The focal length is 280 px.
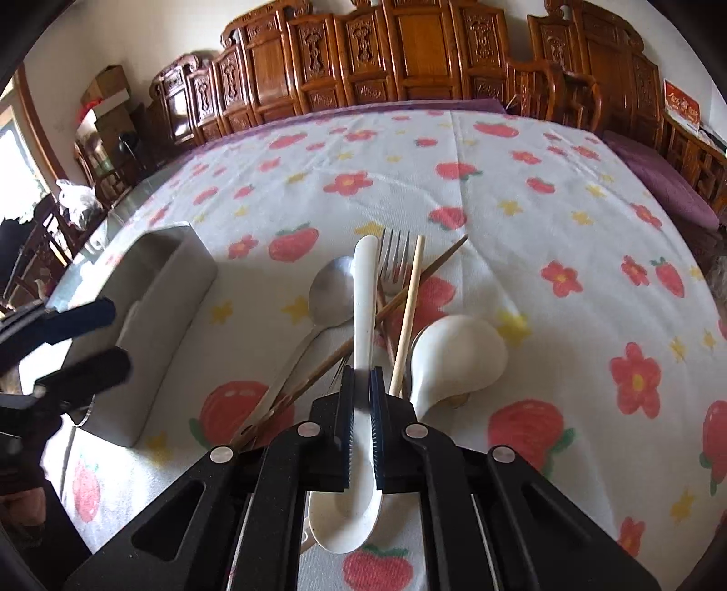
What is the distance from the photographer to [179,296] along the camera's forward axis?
0.201m

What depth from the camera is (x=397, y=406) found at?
0.096 metres

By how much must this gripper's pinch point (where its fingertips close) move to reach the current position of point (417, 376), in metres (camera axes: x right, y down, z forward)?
(0.027, -0.002, 0.006)

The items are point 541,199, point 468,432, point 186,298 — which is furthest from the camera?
point 541,199

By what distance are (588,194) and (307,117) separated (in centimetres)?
110.3

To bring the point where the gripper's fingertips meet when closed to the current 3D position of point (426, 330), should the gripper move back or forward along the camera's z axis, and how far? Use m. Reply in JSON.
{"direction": "forward", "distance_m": 0.021}

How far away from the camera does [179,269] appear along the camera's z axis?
198 millimetres

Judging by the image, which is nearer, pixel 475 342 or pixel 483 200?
pixel 475 342

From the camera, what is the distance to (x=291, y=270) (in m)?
0.228

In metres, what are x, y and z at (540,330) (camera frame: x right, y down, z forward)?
(0.114, 0.015, 0.153)

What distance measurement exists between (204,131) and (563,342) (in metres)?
1.795

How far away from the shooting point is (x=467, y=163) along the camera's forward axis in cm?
28.9

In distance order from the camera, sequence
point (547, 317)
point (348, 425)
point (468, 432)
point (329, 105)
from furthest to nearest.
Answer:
point (329, 105) → point (547, 317) → point (468, 432) → point (348, 425)

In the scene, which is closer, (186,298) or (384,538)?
(384,538)

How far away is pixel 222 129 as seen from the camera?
116.8cm

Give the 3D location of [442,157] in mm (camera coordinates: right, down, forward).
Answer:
(101, -187, 305)

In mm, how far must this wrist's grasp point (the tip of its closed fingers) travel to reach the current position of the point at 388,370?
34

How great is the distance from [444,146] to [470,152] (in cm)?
4.1

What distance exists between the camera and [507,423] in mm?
127

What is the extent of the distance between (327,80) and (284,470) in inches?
52.51

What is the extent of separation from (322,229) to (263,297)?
0.086 m

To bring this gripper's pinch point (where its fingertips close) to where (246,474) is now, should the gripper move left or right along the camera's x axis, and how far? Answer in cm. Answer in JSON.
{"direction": "left", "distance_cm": 3.4}

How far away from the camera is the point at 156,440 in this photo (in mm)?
152

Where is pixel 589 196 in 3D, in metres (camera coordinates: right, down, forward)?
(0.263, -0.128, 0.224)

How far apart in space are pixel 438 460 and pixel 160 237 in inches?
12.85

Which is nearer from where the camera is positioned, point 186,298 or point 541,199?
point 186,298

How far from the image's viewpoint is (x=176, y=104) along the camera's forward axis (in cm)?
107.9
